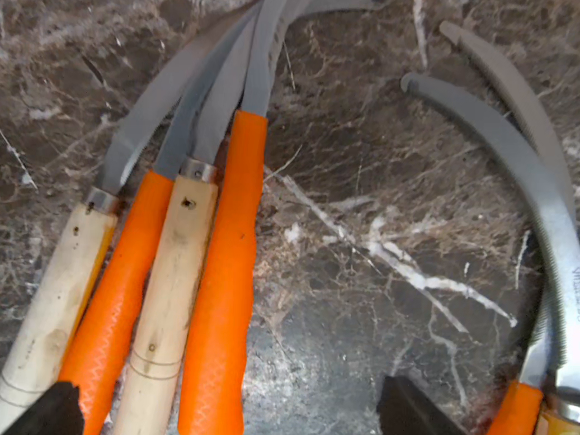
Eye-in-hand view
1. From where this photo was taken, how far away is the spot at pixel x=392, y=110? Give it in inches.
7.5 in.
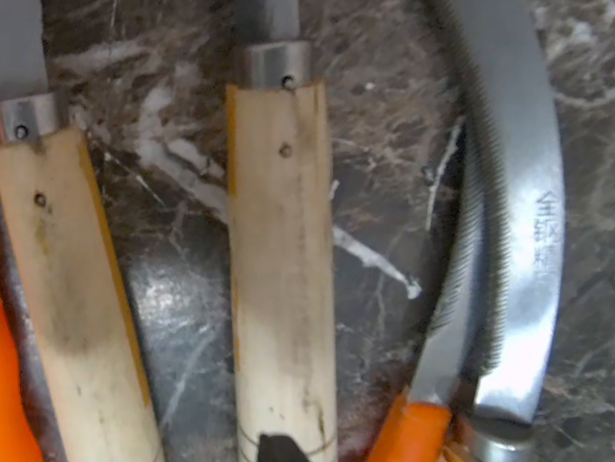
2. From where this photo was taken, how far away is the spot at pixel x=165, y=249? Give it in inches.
5.3 in.
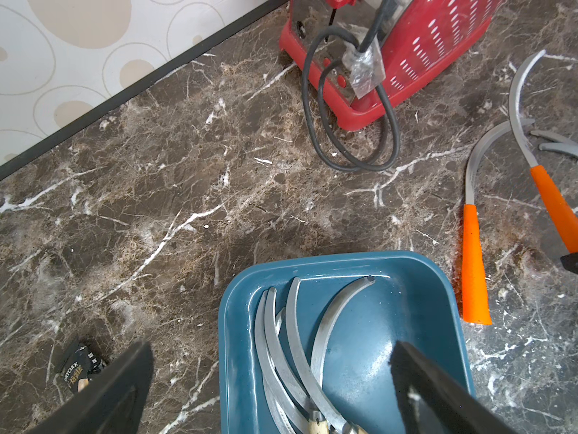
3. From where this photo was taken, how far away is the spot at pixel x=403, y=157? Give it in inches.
14.3 in.
